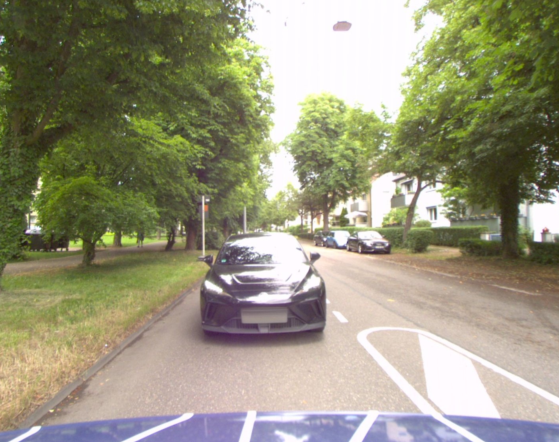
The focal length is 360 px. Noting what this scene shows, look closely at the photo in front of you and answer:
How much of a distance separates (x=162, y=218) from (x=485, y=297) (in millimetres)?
10622

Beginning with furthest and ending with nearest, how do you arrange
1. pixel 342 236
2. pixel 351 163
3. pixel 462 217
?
pixel 351 163, pixel 342 236, pixel 462 217

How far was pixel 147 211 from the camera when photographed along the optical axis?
1122 cm

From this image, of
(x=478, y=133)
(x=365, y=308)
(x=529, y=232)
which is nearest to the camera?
(x=365, y=308)

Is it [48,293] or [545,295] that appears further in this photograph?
[545,295]

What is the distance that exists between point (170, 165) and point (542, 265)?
1353 centimetres

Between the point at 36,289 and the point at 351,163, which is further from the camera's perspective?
the point at 351,163

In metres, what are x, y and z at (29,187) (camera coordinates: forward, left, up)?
(6.21, 4.55, 0.60)

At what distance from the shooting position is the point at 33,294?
7.67 metres

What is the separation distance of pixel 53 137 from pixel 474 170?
1100 centimetres

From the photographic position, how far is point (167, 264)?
15.1 m

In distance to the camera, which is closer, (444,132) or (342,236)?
(444,132)

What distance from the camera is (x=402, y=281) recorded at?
1100cm

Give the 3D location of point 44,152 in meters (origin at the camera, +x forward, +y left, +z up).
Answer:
(6.30, 4.31, 1.24)

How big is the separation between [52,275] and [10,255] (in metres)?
5.91

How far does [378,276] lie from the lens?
12185 millimetres

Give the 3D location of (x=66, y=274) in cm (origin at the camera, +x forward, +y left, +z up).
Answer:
(1144, 715, -178)

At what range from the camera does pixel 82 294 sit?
7.73 m

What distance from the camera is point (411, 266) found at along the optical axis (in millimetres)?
15084

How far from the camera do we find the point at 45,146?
6311mm

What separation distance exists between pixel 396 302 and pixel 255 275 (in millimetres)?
3986

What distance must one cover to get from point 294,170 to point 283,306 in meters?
36.4

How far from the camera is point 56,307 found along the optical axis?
6.55 metres
